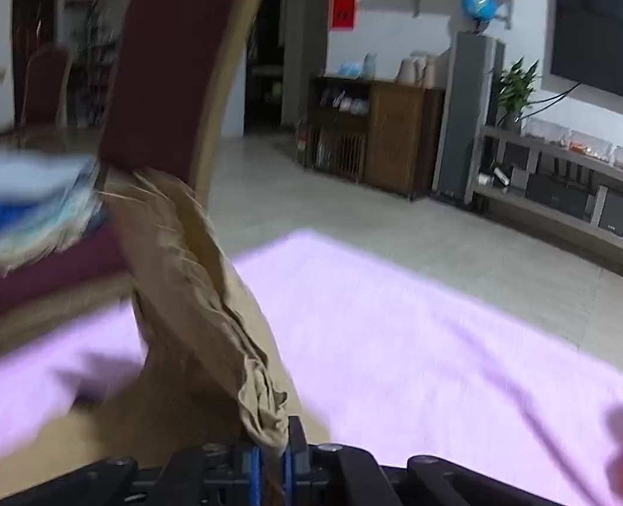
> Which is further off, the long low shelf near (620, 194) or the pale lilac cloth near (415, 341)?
The long low shelf.
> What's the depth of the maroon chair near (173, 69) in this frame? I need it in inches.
23.9 in.
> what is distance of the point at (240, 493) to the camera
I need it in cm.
8.5 cm.
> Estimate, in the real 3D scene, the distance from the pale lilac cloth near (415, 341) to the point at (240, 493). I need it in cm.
40.4 cm.
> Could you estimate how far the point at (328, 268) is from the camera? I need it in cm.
61.4 cm.
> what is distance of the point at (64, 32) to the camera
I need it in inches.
168.1 in.
